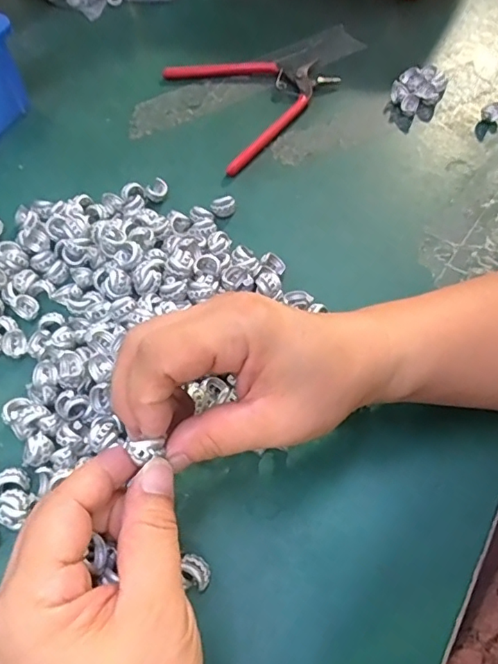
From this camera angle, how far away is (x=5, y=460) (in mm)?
294

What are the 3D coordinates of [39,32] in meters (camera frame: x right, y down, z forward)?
(-0.204, -0.291, 0.507)

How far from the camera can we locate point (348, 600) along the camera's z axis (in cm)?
25.1

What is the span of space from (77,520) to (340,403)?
0.11 m

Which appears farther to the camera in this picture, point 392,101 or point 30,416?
point 392,101

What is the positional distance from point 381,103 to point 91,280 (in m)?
0.28

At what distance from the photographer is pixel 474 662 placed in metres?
0.23

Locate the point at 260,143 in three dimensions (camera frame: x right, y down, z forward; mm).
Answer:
(9, -149, 412)

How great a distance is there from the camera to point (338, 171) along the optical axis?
396mm

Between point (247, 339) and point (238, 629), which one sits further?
point (238, 629)

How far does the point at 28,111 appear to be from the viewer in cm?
44.7

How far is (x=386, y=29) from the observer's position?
1.604ft

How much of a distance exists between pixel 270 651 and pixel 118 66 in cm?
47.8

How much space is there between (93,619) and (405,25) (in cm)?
53.8

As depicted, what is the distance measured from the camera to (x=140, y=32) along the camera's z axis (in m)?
0.51

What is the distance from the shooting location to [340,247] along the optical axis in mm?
365

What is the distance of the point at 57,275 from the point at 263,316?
0.660 ft

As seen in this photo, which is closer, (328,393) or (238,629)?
(328,393)

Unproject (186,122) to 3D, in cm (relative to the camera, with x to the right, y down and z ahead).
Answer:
(-5.2, -17.5, 43.5)

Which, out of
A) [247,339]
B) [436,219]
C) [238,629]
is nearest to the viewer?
[247,339]

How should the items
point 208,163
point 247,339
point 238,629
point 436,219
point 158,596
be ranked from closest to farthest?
point 158,596 → point 247,339 → point 238,629 → point 436,219 → point 208,163

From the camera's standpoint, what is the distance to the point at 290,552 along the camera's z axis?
0.26 m

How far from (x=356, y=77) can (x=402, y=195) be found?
0.454 feet
